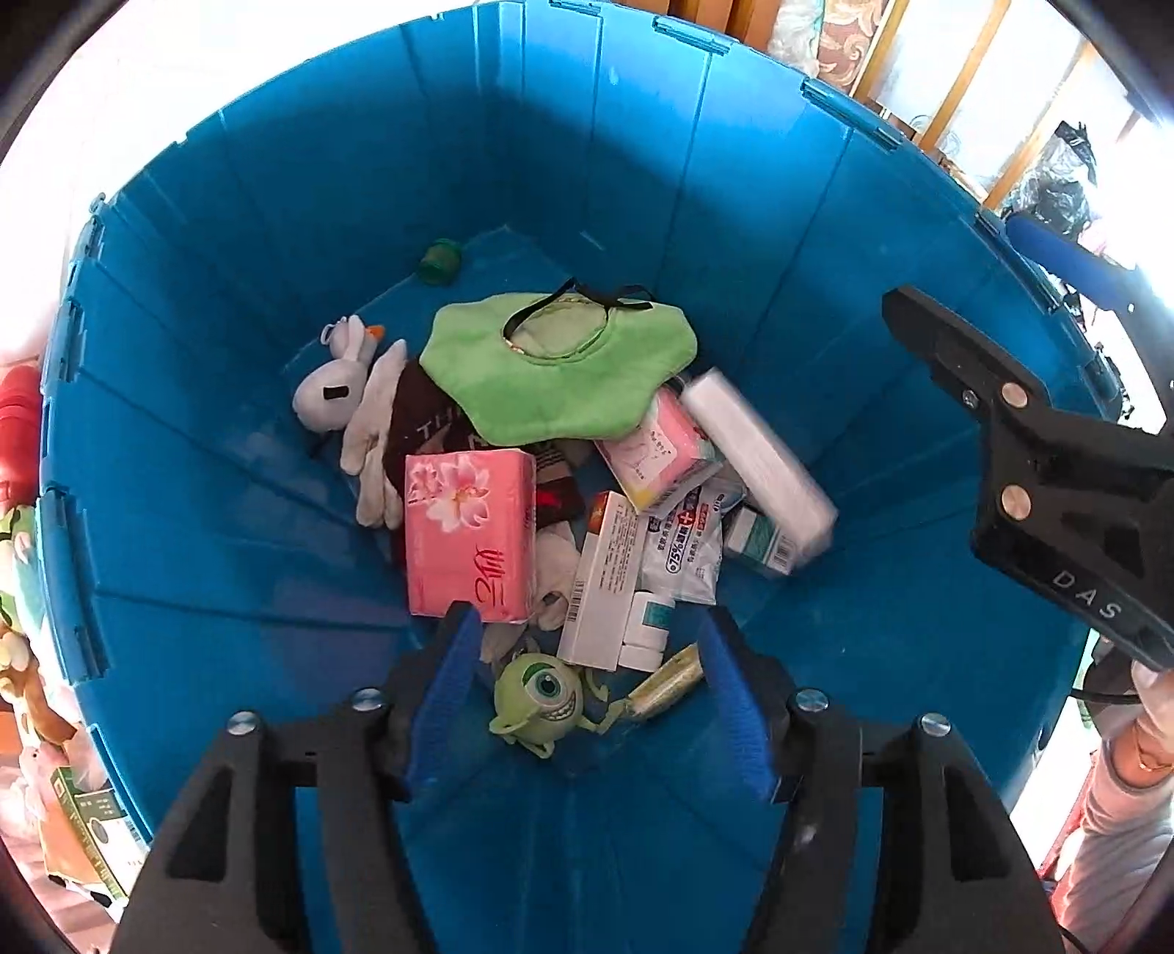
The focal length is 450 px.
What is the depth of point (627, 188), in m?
0.276
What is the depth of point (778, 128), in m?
0.165
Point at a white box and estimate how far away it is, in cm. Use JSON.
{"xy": [609, 561], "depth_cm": 31.5}
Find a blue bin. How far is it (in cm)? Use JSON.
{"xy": [605, 144], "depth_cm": 25.5}
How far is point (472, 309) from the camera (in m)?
0.329
